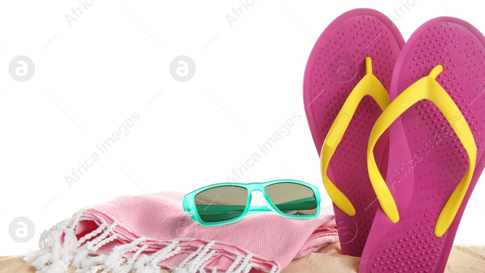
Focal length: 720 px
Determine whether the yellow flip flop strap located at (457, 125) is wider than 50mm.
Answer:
yes
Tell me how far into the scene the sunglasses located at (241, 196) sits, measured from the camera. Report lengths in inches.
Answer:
I'd estimate 29.1in.
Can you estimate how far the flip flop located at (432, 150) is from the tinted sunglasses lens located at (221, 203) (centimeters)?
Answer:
~21.7cm
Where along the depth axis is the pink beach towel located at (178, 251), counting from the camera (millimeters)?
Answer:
Estimated at 686mm.
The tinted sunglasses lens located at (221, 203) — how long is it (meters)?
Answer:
It's 0.053m long.
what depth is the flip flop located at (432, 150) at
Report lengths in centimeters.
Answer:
About 69.7cm from the camera.
